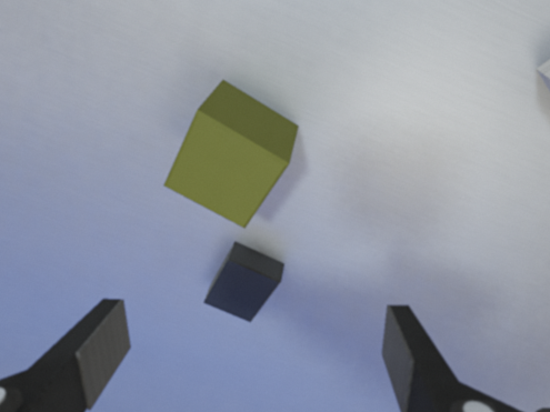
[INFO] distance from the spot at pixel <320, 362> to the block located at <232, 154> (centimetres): 21.0
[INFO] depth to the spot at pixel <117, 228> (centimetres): 24.1
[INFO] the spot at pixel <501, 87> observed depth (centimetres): 16.0
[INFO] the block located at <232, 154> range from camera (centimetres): 15.1
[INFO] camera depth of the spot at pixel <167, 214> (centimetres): 22.9
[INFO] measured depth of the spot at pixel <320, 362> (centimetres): 29.3
